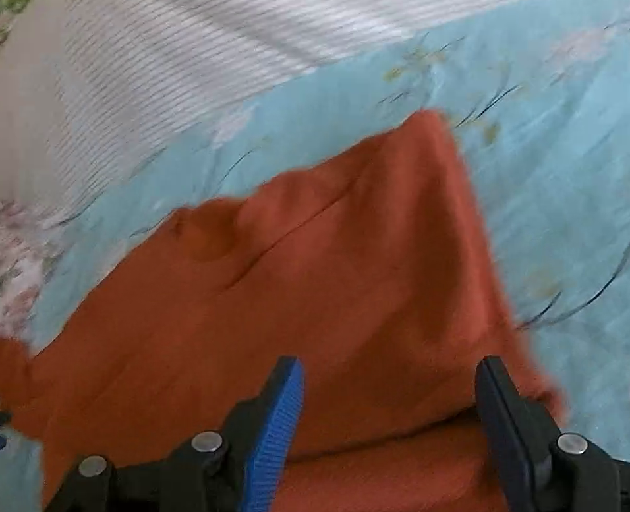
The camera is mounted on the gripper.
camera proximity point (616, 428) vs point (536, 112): Point (616, 428)
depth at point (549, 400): 0.129 metres
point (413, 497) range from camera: 0.140 metres
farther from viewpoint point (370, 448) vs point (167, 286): Point (167, 286)
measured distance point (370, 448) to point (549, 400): 0.079 metres
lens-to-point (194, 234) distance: 0.384 metres
